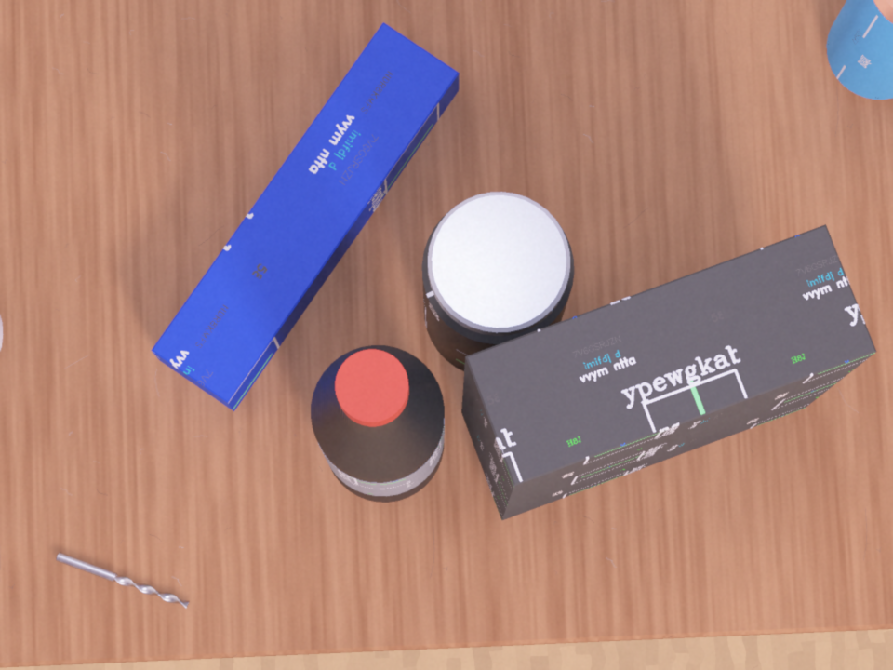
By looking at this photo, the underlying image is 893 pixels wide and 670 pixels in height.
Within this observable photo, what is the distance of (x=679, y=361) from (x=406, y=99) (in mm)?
258

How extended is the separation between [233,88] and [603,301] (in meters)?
0.219

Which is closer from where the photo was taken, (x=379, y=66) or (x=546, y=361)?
(x=546, y=361)

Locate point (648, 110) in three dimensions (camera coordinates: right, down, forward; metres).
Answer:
(0.104, -0.115, 1.260)

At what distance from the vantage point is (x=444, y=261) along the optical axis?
1.099 m

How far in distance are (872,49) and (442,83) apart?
211mm

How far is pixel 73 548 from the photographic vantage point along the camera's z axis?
122.7cm

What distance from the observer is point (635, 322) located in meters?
1.033

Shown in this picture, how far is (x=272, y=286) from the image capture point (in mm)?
1207

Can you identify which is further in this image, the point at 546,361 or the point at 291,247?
the point at 291,247

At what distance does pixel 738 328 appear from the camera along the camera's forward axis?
1033 mm

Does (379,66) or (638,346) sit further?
(379,66)

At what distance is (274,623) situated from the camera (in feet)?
4.007

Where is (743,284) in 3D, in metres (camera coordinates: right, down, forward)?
(0.125, -0.021, 1.035)

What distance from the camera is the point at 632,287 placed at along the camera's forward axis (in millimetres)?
1246

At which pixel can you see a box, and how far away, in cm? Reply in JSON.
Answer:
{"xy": [662, 371], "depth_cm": 103.0}

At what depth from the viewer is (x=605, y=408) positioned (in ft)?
3.371

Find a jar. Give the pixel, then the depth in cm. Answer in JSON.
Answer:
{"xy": [494, 274], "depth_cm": 109.8}

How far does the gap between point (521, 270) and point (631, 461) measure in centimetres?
11.1
